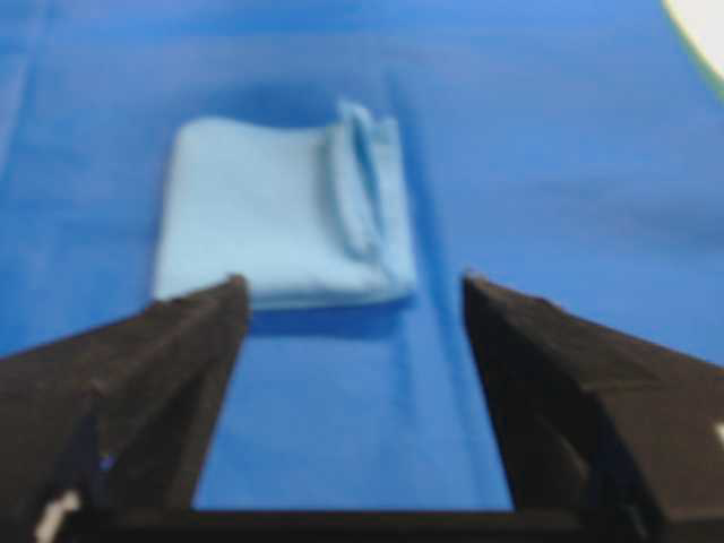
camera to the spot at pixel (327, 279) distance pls 41.3 centimetres
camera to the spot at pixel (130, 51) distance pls 58.9 centimetres
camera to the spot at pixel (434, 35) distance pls 60.0 centimetres
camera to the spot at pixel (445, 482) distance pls 36.0 centimetres
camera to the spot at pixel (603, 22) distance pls 60.9 centimetres
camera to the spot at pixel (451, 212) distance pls 47.1 centimetres
